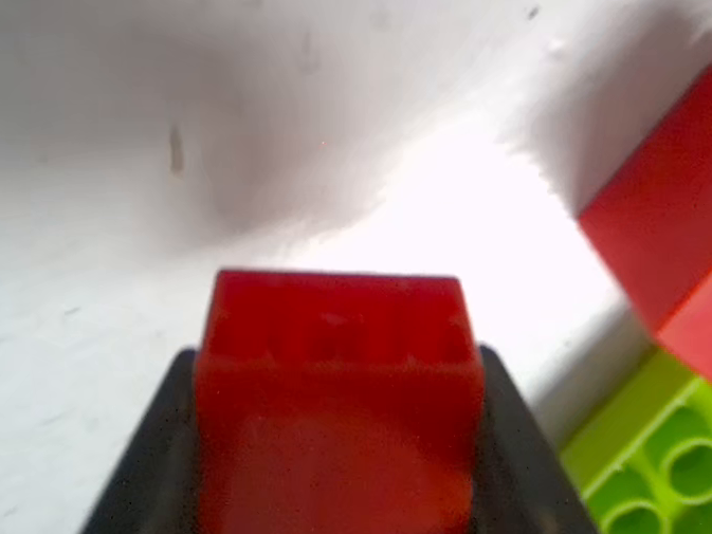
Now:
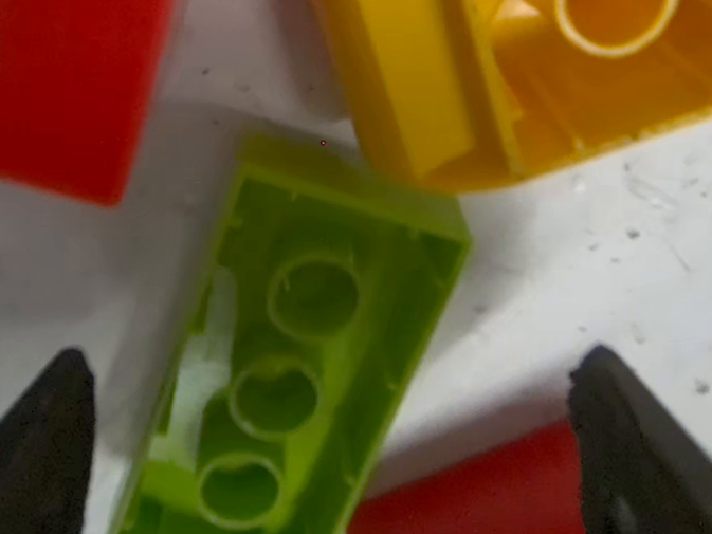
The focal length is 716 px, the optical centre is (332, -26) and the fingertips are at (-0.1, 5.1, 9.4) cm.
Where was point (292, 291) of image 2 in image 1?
[679, 459]
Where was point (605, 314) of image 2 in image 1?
out of view
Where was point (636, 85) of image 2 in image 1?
out of view
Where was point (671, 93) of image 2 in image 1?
out of view
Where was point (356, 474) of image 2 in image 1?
out of view
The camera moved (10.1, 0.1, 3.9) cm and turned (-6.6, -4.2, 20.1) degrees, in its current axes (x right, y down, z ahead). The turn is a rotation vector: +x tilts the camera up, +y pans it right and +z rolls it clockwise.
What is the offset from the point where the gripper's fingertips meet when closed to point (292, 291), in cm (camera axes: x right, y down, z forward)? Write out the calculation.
Same point in image 1: (679, 459)
Lens distortion: small
Corrected for the turn = (679, 459) rotated by (6.6, 4.2, -20.1) degrees = (855, 216)
Disparity in x = 855 − 292 = 563 px
Pixels from centre = 855 − 332 = 523 px
Depth = (focal length × move right − pixels from centre × move ahead) ÷ disparity = (716 × 10.1 − 523 × 3.9) ÷ 563 = (7231.6 − 2039.7) ÷ 563 = 5191.9 ÷ 563 = 9.2 cm
Right of the camera ≈ -0.5 cm
Down from the camera ≈ 3.8 cm
Offset = (right, down, depth) − fingertips = (-0.5, 3.8, 9.2) − (-0.1, 5.1, 9.4) = (-0.4, -1.3, -0.2) cm
Is that point where the fingertips would close? maybe
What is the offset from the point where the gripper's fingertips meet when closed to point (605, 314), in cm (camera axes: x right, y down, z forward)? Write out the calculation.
Same point in image 1: out of view, so can't triangulate
Depth by eye ≈ 11.3 cm
Right of the camera ≈ 4.3 cm
Down from the camera ≈ 5.0 cm
Offset = (right, down, depth) − fingertips = (4.3, 5.0, 11.3) − (-0.1, 5.1, 9.4) = (4.4, -0.1, 1.9) cm
Is that point where the fingertips would close? no
